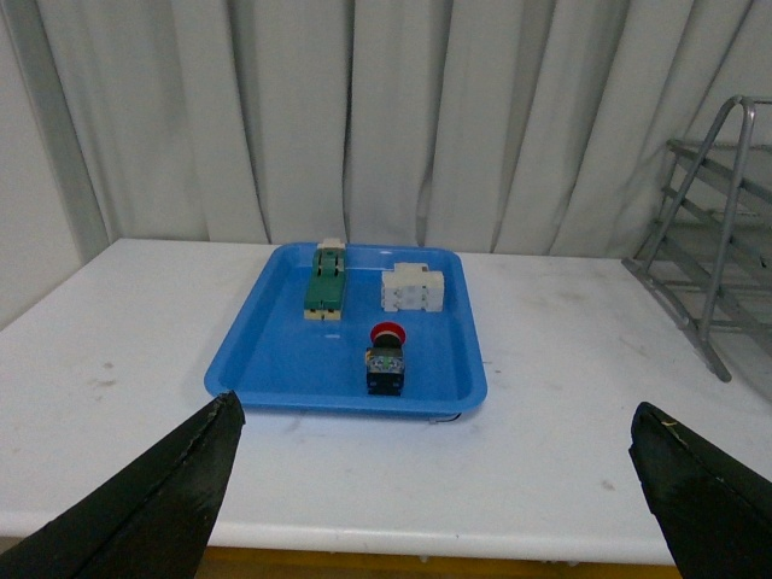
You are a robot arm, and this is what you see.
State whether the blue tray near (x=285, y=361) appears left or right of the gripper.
Hmm, left.
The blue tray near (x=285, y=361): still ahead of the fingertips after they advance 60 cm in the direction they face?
No.
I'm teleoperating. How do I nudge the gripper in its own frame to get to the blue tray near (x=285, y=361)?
You'd move 11.6 cm to the left, 24.9 cm down and 33.6 cm forward.
